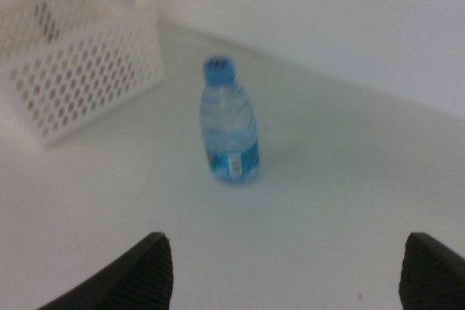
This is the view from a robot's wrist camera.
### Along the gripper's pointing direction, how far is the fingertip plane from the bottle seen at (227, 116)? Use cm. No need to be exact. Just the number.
30

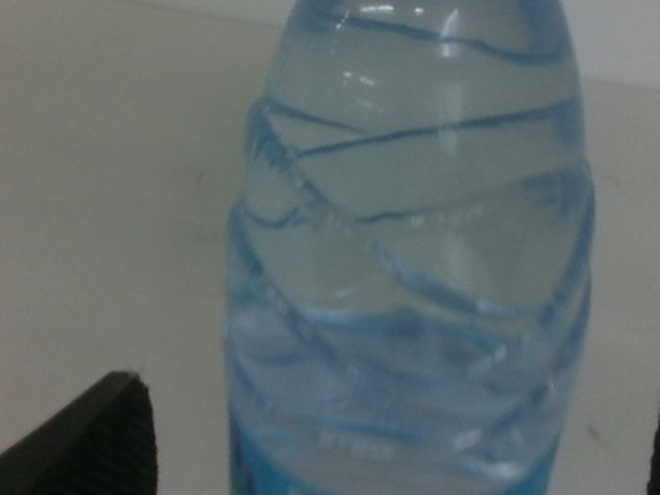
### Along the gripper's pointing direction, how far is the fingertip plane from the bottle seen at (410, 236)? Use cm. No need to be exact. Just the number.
19

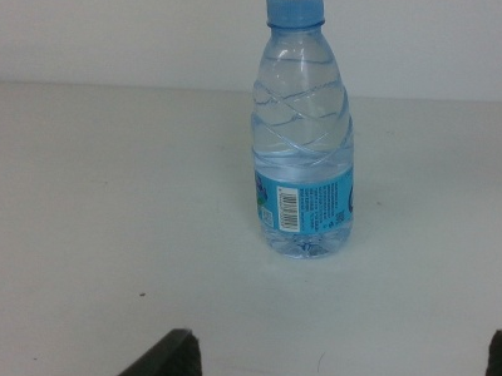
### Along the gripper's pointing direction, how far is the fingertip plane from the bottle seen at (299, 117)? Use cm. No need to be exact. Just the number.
23

